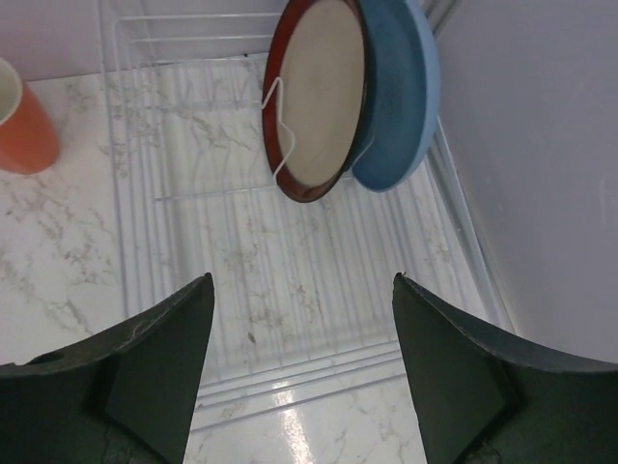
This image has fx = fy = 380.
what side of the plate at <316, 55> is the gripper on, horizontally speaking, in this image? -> Left.
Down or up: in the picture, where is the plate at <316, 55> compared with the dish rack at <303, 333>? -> Up.
